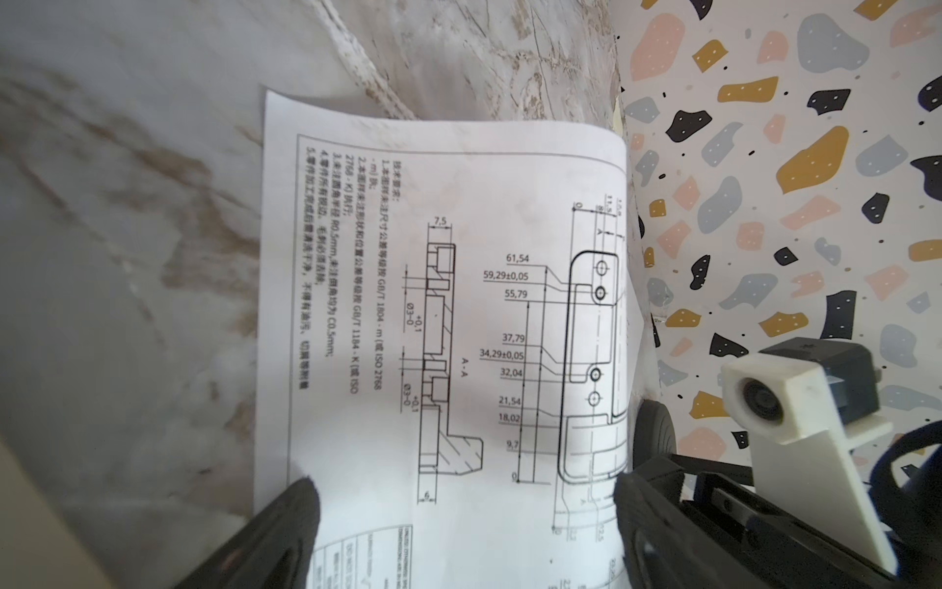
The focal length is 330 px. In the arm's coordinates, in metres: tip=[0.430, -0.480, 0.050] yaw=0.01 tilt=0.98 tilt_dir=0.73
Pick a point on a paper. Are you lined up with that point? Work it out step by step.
Paper: at (449, 315)
Going straight down, the gripper lands at: (411, 482)
Error right in the image: about 0.006 m
Error up in the image: about 0.051 m
Image right, in the arm's axes = (cos(yaw), sin(yaw)) = (cos(0.01), sin(0.01)) = (1.000, 0.010)
Image up, in the arm's axes = (-sin(yaw), cos(yaw)) = (-0.010, 1.000)
Move = error right * image right + error up * image up = 0.006 * (1.000, 0.010) + 0.051 * (-0.010, 1.000) = (0.005, 0.051) m
Target = tip + move = (0.430, -0.480) + (0.005, 0.051) = (0.435, -0.429) m
Distance to move = sqrt(0.005^2 + 0.051^2) = 0.051 m
Lined up (within 0.02 m)? 0.051 >= 0.02, so no
